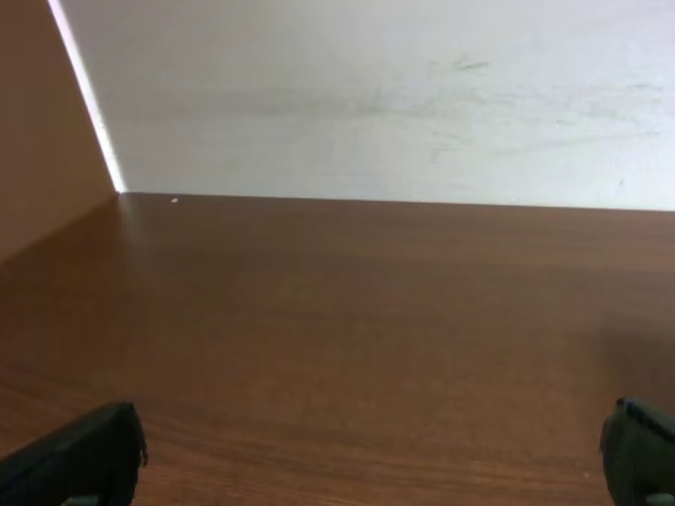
The estimated depth of the point at column 110, row 277 from the camera is 521 mm.
In this image, the depth of the point at column 499, row 382 is roughly 329 mm.
Looking through the camera, the point at column 132, row 131 is about 698 mm away.
Checking the point at column 379, row 261 against the point at column 457, row 294, the one with less depth is the point at column 457, row 294.
Relative to the camera, the point at column 615, row 222 sits at a depth of 528 mm.
Measured from the camera, the point at column 420, row 496 is 260 mm away.
